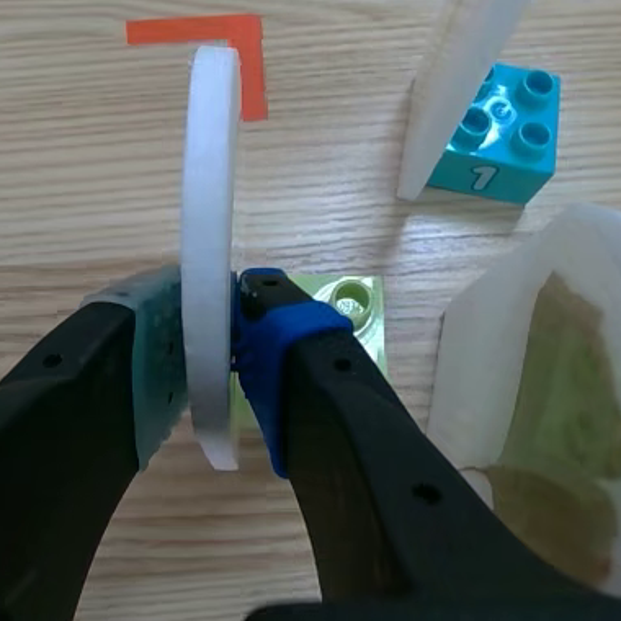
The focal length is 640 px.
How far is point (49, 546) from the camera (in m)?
0.077
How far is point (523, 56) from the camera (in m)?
0.203
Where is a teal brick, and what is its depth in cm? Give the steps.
Location: (499, 136)
Edge pixels: (486, 196), (511, 68)
Size in the image = √((511 - 486)² + (196 - 68)²) = 130 px
Actual size ≈ 3.6 cm
Depth = focal length · actual size / size in the image = 640 · 3.6 / 130 = 17.7 cm
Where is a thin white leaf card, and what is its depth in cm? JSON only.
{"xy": [209, 159], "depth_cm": 8.6}
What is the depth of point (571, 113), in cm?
19.6
